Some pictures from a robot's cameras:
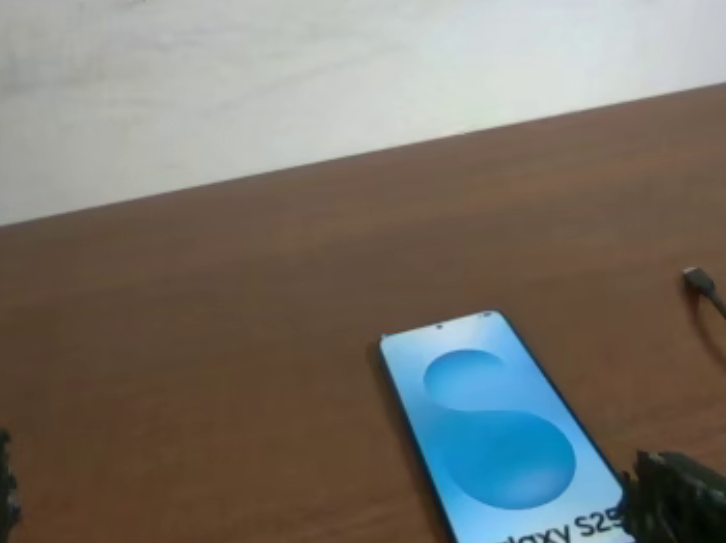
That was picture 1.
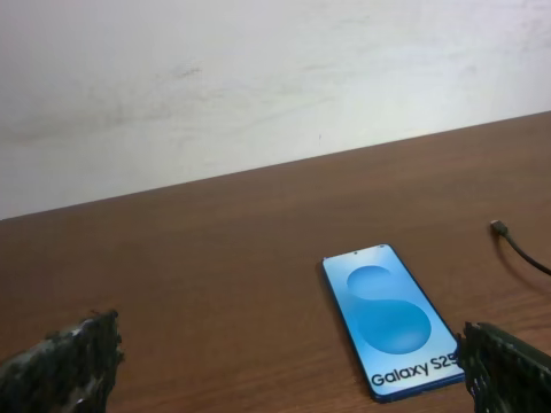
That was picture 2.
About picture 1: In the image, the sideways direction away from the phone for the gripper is left.
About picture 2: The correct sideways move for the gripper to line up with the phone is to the right.
